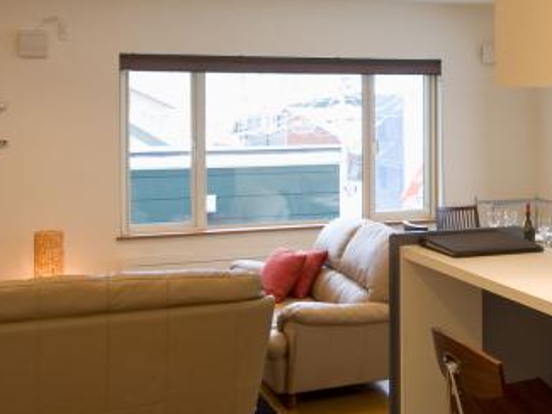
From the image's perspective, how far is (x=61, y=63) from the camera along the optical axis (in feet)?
20.2

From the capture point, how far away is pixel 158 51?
633 cm

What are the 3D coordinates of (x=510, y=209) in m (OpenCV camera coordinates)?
(1.86, 0.02, 6.22)

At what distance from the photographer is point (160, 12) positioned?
6.30m

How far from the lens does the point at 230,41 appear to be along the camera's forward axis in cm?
648

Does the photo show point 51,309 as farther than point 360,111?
No

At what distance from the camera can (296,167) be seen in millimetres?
6912

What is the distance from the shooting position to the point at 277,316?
471cm

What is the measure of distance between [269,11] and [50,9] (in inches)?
67.4

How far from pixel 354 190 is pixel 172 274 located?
367 cm

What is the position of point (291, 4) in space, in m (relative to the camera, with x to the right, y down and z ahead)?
(0.13, -1.71, 6.59)

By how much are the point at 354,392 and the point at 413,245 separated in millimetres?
2323

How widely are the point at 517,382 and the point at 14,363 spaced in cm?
196

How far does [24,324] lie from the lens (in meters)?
3.32

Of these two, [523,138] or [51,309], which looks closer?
[51,309]

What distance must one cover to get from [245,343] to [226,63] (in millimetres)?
3360

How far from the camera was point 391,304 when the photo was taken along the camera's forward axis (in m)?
2.67

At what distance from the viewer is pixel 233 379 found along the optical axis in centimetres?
364

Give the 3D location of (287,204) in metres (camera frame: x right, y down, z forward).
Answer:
(0.11, -0.04, 6.90)

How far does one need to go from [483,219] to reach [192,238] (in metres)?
2.47
